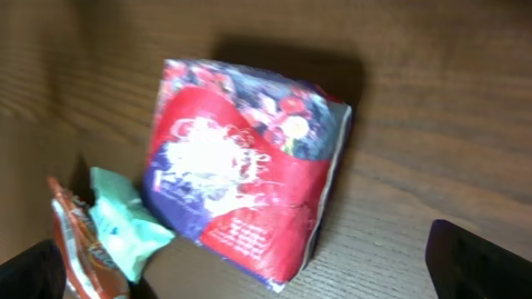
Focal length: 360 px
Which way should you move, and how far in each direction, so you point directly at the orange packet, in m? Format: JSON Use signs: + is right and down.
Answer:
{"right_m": -0.125, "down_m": 0.192}
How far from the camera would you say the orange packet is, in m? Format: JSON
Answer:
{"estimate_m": 0.327}
